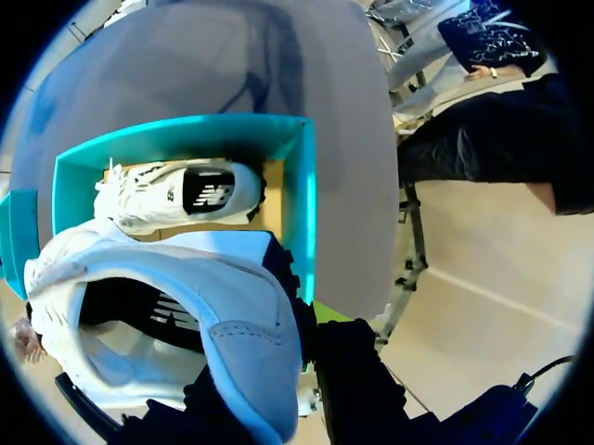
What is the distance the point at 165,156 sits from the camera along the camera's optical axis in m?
0.239

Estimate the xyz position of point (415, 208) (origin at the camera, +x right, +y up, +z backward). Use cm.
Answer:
(84.8, 13.3, -120.1)

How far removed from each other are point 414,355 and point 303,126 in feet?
4.869

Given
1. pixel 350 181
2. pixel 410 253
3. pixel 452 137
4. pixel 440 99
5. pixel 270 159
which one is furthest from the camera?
pixel 410 253

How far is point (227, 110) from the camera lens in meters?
0.280

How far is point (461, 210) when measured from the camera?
0.789 metres

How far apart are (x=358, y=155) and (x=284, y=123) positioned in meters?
0.213

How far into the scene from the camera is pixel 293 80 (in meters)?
0.297

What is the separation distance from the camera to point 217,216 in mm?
204

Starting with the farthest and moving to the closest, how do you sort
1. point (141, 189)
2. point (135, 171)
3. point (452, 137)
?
point (452, 137)
point (135, 171)
point (141, 189)

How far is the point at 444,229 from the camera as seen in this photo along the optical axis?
0.974m

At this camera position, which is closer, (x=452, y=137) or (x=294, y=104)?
(x=294, y=104)

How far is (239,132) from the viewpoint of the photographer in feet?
0.619

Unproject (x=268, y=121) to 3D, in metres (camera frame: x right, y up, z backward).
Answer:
(-0.026, 0.101, -0.168)

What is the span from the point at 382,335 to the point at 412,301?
14.76 inches

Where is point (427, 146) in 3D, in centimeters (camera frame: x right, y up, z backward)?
(50.1, 30.4, -57.7)

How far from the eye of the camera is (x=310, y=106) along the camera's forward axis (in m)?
0.309

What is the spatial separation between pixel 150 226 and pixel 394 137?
0.469 meters

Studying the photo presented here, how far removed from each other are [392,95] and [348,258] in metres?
1.556

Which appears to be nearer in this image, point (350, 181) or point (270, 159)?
point (270, 159)

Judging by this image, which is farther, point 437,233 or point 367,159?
point 437,233

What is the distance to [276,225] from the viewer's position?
12.28 inches

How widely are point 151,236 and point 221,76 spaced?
316 millimetres
